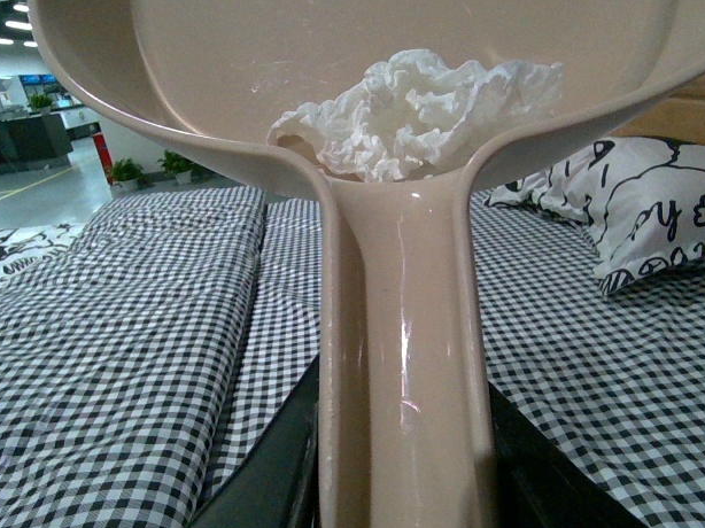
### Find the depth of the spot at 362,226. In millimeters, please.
99 millimetres

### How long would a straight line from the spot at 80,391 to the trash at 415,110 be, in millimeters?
581 millimetres

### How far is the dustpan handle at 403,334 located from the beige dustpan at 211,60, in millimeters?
143 millimetres

